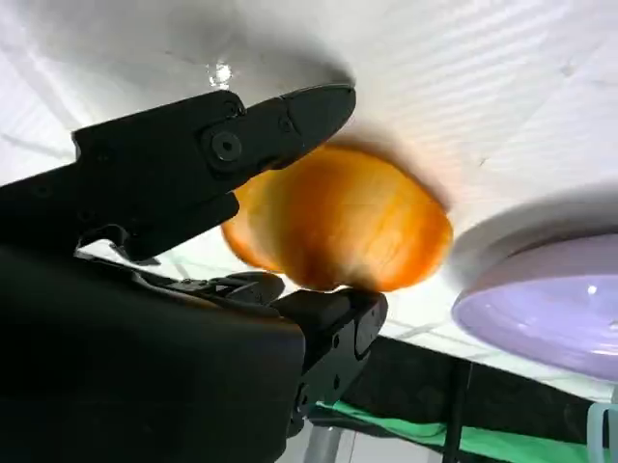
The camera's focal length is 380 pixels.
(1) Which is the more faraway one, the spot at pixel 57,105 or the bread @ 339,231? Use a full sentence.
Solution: Of the two, the spot at pixel 57,105 and the bread @ 339,231, the farther is the spot at pixel 57,105.
